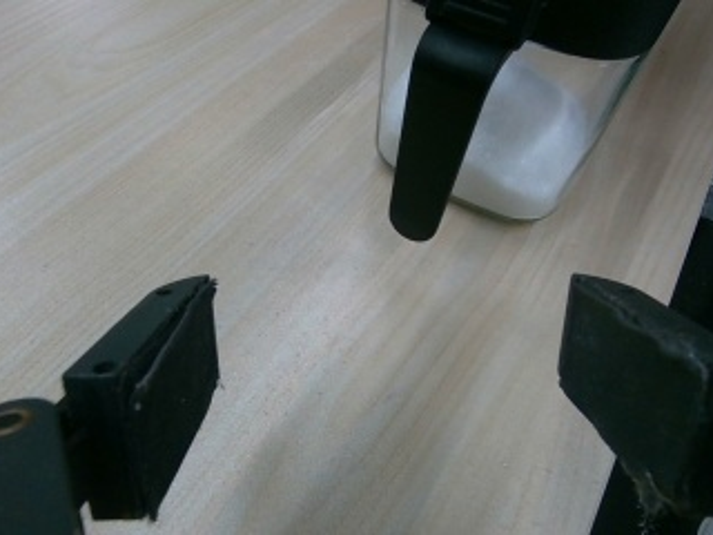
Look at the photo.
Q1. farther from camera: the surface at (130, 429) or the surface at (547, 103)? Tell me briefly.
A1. the surface at (547, 103)

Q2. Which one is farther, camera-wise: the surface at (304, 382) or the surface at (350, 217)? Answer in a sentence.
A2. My answer is the surface at (350, 217).

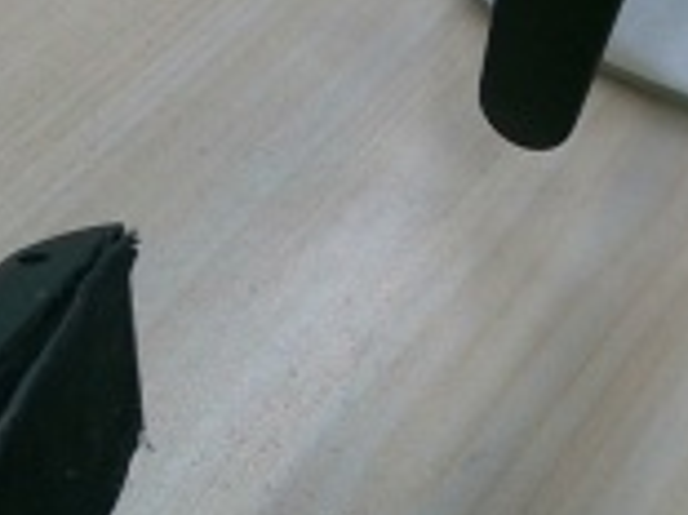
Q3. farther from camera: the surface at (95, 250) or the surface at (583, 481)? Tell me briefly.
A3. the surface at (583, 481)

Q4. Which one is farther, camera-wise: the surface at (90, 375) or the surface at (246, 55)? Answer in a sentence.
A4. My answer is the surface at (246, 55).

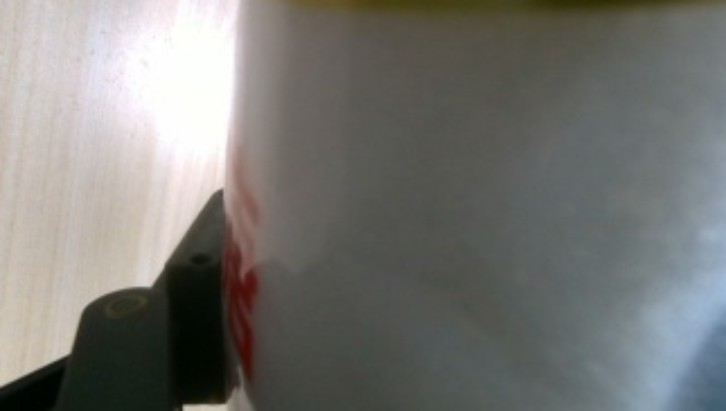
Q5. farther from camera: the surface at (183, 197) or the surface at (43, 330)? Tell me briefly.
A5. the surface at (183, 197)

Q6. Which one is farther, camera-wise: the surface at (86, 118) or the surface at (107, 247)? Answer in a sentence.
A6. My answer is the surface at (107, 247).

